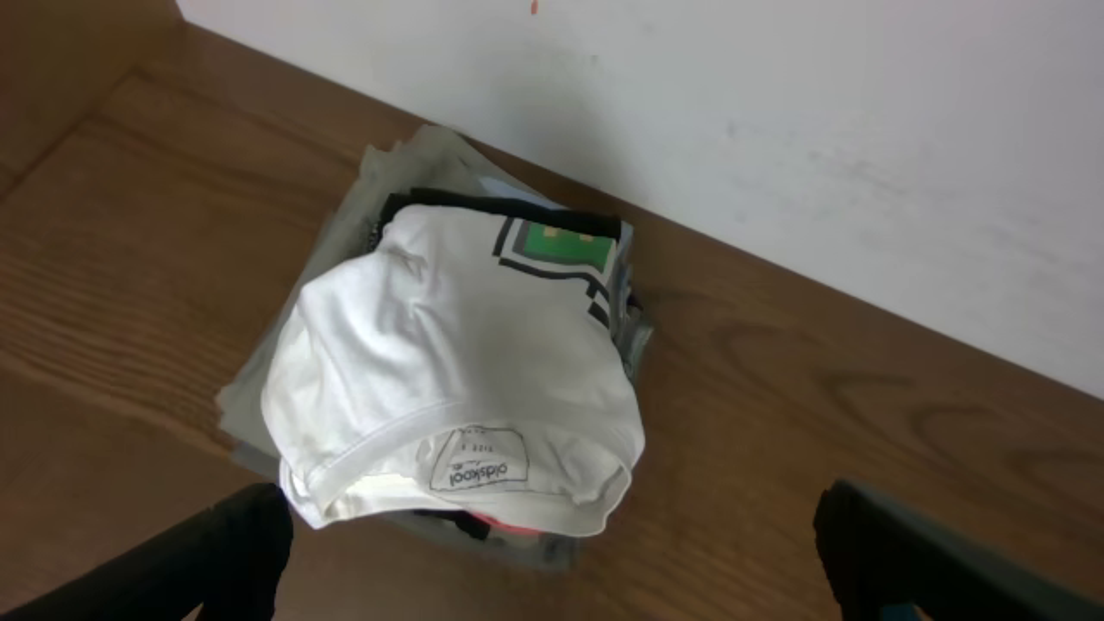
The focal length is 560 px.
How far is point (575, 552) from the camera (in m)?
0.429
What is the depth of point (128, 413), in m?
0.410
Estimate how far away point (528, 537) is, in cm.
38.4
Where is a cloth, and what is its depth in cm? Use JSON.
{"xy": [451, 399], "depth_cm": 33.1}
